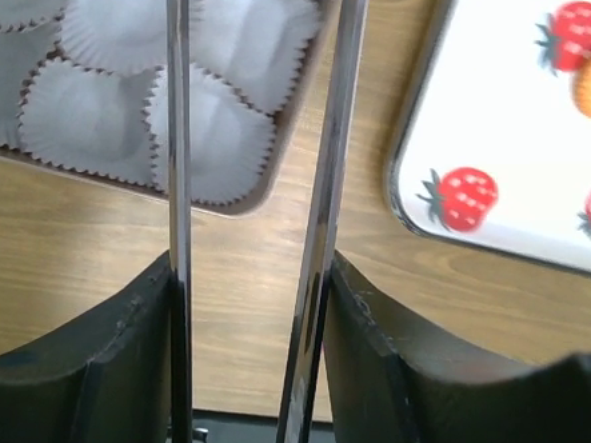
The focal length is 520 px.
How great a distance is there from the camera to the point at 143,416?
0.096m

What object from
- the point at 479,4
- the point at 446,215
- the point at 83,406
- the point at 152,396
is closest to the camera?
the point at 83,406

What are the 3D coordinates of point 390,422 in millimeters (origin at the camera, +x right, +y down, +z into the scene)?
(13, 27, 72)

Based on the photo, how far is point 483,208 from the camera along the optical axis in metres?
0.380

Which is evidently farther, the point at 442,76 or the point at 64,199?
the point at 442,76

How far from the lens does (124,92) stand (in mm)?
262

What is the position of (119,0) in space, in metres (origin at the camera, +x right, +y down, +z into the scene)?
(-0.085, -0.107, 0.242)

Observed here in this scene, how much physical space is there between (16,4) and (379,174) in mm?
230

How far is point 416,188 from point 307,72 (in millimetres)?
130

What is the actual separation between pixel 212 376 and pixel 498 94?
10.65 inches

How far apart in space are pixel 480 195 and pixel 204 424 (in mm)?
251

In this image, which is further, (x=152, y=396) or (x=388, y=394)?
(x=152, y=396)

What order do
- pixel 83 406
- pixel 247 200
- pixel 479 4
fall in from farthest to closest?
pixel 479 4, pixel 247 200, pixel 83 406

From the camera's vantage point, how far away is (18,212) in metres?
0.279

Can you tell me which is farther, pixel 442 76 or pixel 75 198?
pixel 442 76

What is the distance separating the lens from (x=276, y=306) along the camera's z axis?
35.3 cm

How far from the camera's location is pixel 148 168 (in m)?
0.274

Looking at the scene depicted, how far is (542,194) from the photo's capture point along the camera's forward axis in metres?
0.394

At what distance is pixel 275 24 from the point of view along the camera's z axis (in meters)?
0.287

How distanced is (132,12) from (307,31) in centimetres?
8.9

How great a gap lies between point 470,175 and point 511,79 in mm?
69

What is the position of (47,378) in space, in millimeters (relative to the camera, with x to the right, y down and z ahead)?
(-29, 18, 59)

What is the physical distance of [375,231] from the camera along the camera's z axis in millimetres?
360
